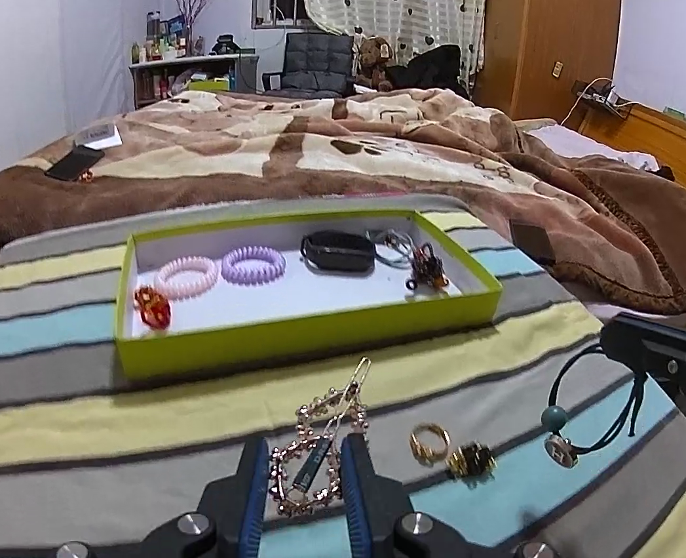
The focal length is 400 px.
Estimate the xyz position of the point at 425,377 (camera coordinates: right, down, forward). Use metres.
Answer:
(0.054, 0.062, 0.250)

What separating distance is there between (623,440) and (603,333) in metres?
0.137

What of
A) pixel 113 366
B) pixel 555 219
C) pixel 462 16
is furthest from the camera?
pixel 462 16

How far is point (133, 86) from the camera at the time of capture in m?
2.147

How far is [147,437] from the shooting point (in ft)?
0.610

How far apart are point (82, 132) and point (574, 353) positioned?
109.0 centimetres

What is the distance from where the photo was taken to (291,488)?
0.109m

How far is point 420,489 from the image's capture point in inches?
7.19

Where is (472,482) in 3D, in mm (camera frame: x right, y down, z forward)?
(72, 105, 187)

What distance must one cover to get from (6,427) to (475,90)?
2.801m

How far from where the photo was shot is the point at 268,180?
0.721 m

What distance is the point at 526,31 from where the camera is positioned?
157.5 cm

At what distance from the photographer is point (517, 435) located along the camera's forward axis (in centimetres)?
21.7

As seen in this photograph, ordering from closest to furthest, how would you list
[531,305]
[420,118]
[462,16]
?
1. [531,305]
2. [420,118]
3. [462,16]

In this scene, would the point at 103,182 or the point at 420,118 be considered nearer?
the point at 103,182

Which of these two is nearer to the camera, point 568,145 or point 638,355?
point 638,355

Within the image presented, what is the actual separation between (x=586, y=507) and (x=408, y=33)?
279.8 cm

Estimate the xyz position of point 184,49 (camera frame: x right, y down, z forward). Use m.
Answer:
(-0.997, -1.595, 2.254)

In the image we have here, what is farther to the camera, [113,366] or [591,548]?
[113,366]

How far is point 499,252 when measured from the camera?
0.425 meters

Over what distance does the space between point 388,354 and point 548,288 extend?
213mm

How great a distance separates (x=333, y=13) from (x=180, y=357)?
8.797 feet

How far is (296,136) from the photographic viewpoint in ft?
3.107
